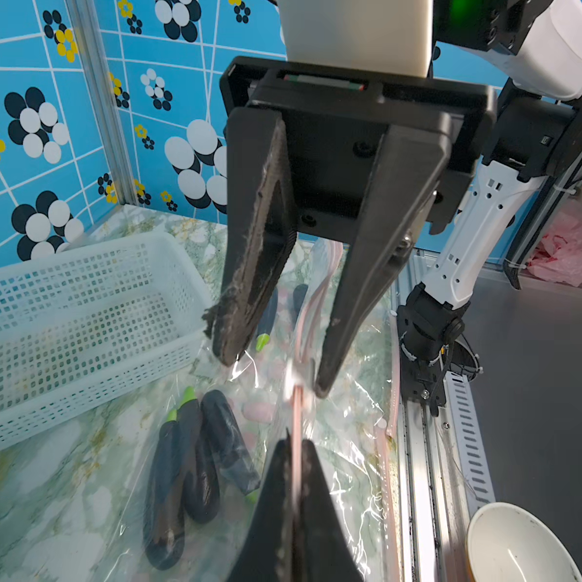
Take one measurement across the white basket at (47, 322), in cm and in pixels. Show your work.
Real size ≈ 25.2 cm
Edges: (22, 262), (67, 419)
Size in pixels = √((67 - 22)² + (419 - 262)²) = 163 px
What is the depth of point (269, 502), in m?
0.070
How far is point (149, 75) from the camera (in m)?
0.752
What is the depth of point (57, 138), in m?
0.692
